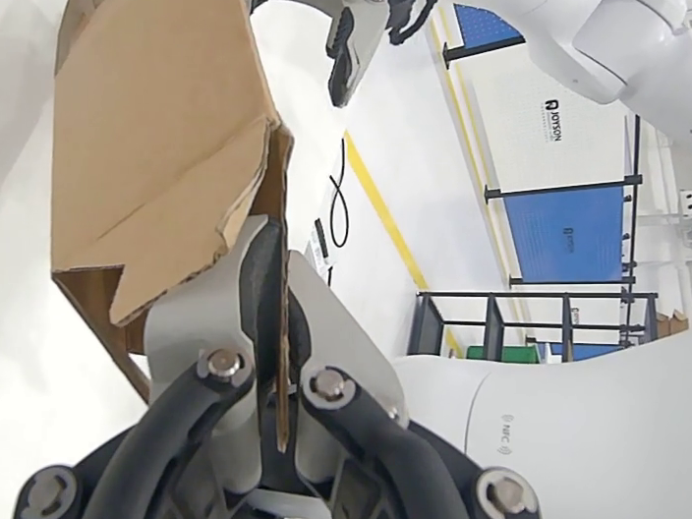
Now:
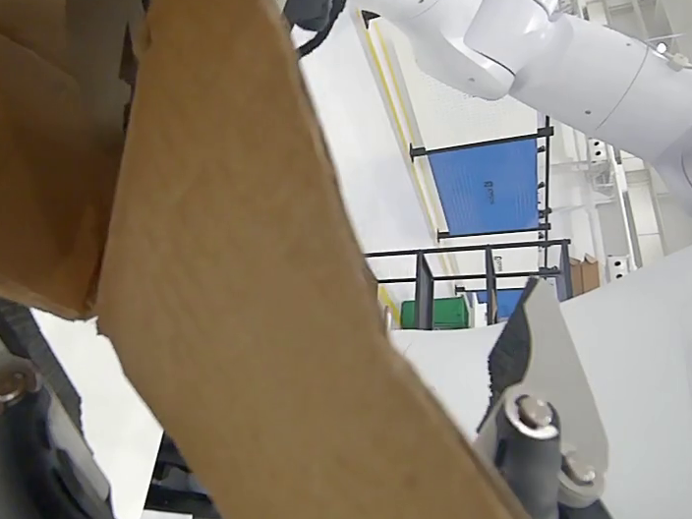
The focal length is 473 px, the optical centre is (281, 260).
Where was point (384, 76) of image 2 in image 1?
[462, 116]
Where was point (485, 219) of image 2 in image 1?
[562, 268]
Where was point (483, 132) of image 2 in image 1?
[564, 176]
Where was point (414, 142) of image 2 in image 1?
[489, 183]
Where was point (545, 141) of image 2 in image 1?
[632, 189]
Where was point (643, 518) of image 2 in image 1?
out of view
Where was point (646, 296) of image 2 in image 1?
out of view
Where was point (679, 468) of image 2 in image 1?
out of view
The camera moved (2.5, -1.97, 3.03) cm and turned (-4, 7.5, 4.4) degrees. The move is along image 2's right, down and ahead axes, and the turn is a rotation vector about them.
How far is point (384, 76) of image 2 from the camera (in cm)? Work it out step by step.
Match in image 1: (462, 116)
Lens distortion: small
Corrected for the turn = (462, 116) rotated by (4, -7.5, -4.4) degrees = (385, 74)
Shift in y = 74 - 76 = -2 px, too small to triangulate
Depth by eye: about 350.6 cm
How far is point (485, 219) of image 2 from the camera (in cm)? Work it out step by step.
Match in image 1: (562, 268)
Lens distortion: small
Corrected for the turn = (562, 268) rotated by (4, -7.5, -4.4) degrees = (483, 218)
Shift in x = 483 - 485 = -2 px, too small to triangulate
Depth by eye: about 432.7 cm
